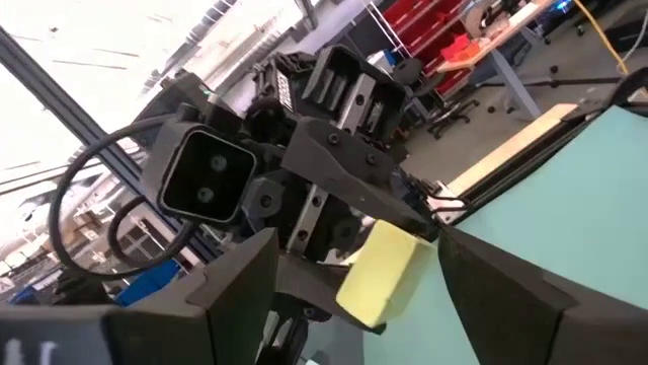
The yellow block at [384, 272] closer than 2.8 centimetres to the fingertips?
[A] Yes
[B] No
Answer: [A]
